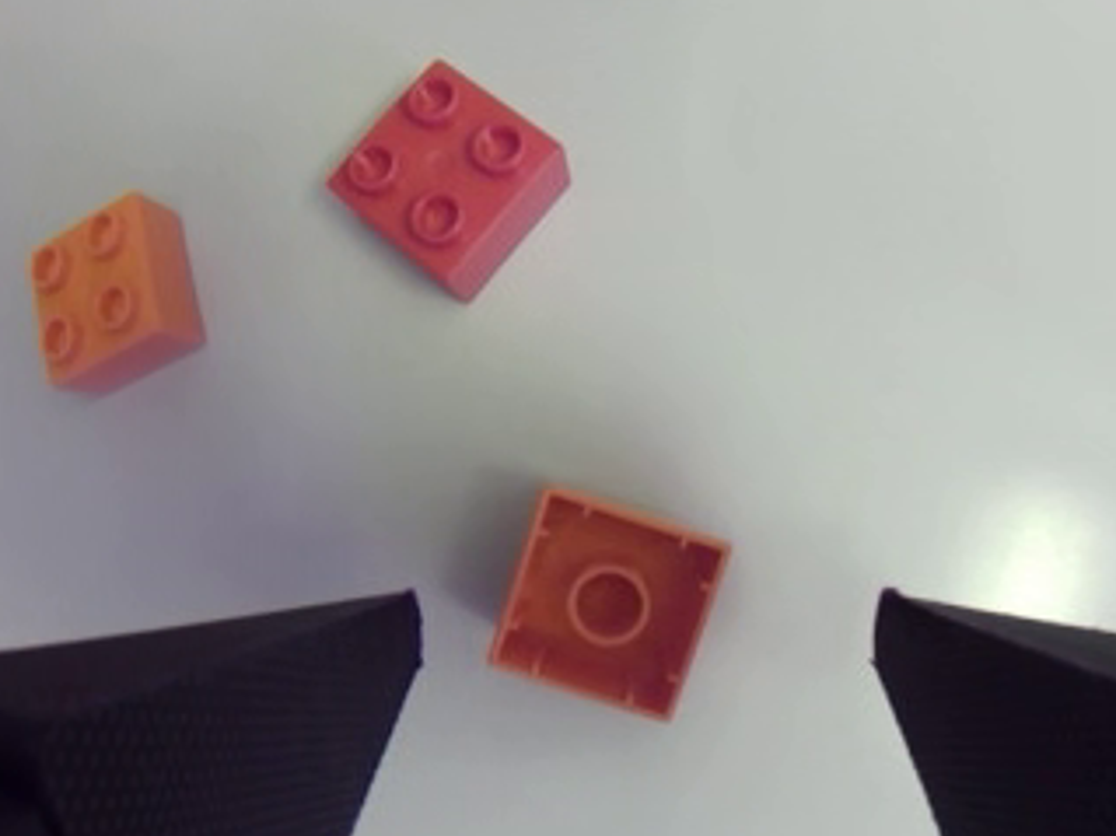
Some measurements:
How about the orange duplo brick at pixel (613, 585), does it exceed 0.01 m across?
yes
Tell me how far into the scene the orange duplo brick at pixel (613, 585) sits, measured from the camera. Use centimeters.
Its depth is about 13 cm.
